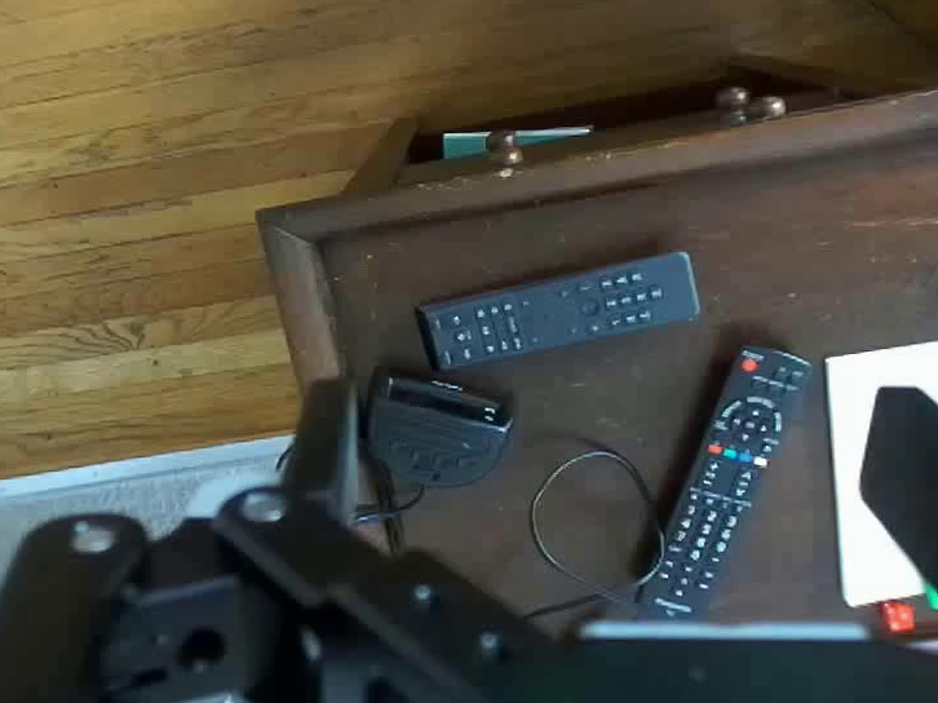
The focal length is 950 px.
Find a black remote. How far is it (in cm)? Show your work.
Pixel: (766, 379)
Opposite edges: (690, 474), (756, 501)
Span in the image = √((756 − 690)² + (501 − 474)²) = 71 px
Physical span ≈ 4.9 cm
Distance = focal length × physical span / span in the image = 950 × 4.9 / 71 = 65.6 cm
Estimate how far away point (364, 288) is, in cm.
63.7
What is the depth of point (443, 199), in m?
0.590
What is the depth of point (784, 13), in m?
1.181
